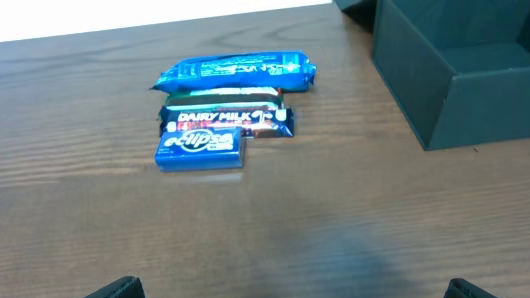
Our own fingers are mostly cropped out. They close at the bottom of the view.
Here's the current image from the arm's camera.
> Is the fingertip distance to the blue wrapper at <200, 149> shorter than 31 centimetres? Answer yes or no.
Yes
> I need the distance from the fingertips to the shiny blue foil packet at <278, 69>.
Approx. 29.9 centimetres
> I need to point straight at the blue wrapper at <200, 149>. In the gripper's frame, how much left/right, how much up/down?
Left: 8.2 centimetres, then down: 3.3 centimetres
